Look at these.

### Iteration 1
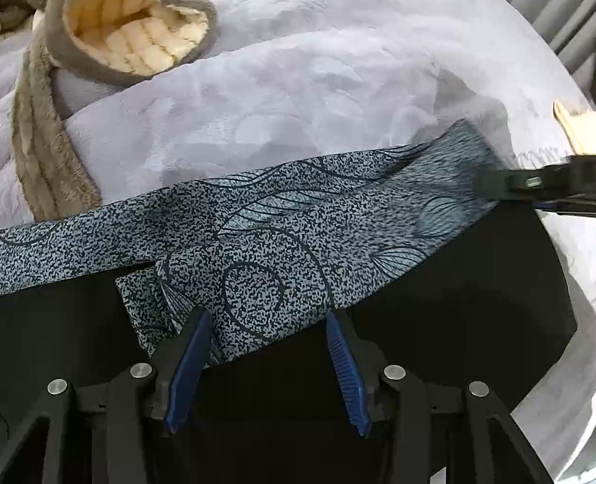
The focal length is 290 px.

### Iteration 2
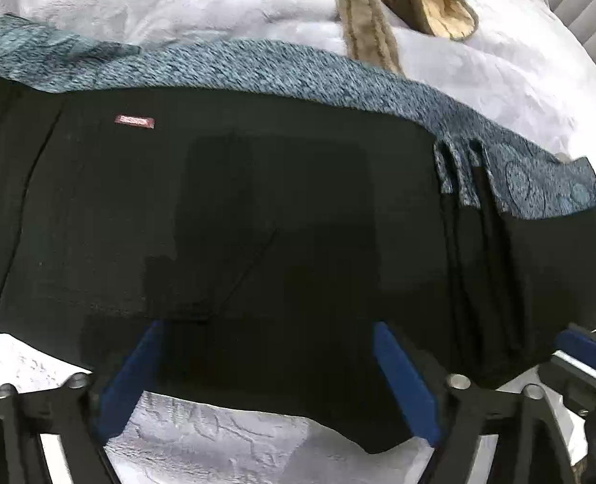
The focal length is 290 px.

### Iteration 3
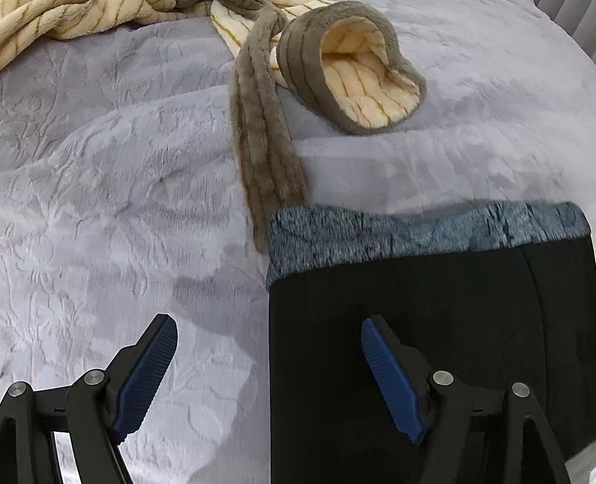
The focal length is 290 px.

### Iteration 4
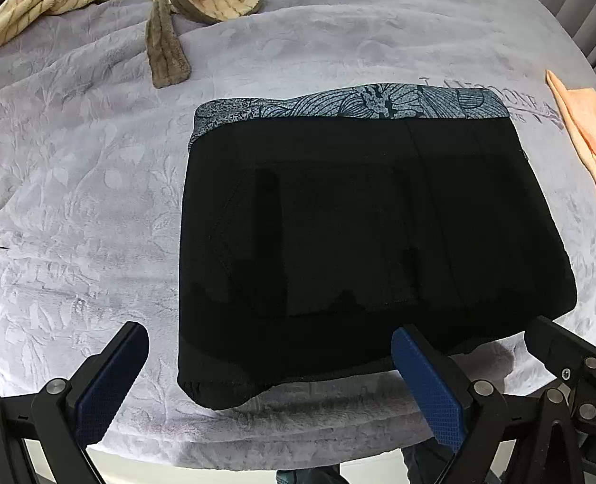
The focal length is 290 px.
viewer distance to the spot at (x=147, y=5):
281 millimetres
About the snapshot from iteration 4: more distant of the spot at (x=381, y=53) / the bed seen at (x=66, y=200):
the spot at (x=381, y=53)
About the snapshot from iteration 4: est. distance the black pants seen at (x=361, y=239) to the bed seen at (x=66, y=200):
265 millimetres
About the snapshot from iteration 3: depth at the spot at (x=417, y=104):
221 millimetres
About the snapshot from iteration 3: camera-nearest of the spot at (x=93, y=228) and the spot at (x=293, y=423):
the spot at (x=293, y=423)
